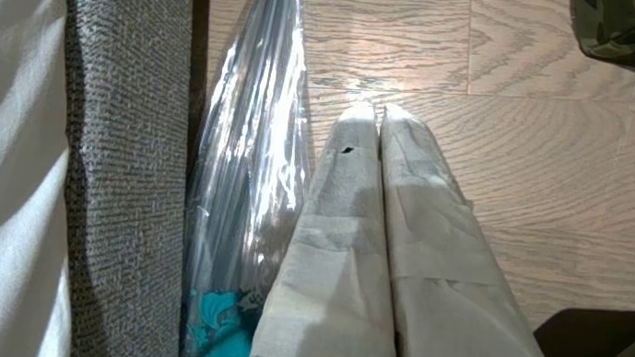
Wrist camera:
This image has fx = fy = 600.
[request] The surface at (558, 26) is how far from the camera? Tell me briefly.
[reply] 61.0 cm from the camera.
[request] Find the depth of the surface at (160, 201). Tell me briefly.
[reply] Approximately 41.9 cm.
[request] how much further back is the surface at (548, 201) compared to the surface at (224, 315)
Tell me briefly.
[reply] by 8.7 cm
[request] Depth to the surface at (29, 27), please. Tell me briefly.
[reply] 24.4 cm, roughly.
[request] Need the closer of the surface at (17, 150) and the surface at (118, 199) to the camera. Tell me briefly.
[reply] It looks like the surface at (17, 150) is nearer.
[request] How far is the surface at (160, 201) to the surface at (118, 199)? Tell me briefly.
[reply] It's about 8.1 cm.
